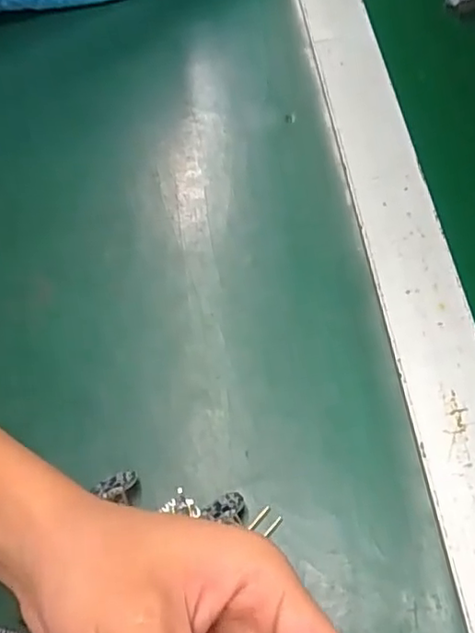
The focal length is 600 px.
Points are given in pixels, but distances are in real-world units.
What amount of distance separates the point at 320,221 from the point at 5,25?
335mm

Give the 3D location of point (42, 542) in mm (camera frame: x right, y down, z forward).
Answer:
(-68, 79, 208)

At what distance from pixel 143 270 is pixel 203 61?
0.20m

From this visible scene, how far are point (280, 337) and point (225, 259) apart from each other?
2.65 inches

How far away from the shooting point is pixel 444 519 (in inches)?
11.15

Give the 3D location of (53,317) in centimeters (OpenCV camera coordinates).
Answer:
(-11.1, 0.1, 37.3)

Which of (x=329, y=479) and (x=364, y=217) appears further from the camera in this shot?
(x=364, y=217)

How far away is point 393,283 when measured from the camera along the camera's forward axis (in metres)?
0.36

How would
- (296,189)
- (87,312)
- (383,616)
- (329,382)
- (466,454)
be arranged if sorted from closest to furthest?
1. (383,616)
2. (466,454)
3. (329,382)
4. (87,312)
5. (296,189)

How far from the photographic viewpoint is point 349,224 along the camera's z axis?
1.288 feet

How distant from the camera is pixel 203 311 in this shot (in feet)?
1.20

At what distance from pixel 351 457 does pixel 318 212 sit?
0.555 ft

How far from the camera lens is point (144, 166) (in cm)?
43.9

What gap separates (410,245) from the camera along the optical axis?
0.37 meters

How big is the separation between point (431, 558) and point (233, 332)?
0.16m

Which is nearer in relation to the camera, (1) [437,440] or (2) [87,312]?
(1) [437,440]

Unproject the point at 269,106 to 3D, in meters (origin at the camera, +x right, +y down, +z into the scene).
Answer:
(0.024, -0.155, 0.458)

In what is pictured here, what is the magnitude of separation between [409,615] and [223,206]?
0.27m

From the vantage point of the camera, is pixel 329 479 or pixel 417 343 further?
pixel 417 343

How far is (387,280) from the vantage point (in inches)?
14.18

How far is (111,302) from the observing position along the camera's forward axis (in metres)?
0.38

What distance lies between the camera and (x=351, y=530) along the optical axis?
0.29m

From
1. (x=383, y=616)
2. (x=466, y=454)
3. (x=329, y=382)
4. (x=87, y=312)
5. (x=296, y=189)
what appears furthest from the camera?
(x=296, y=189)
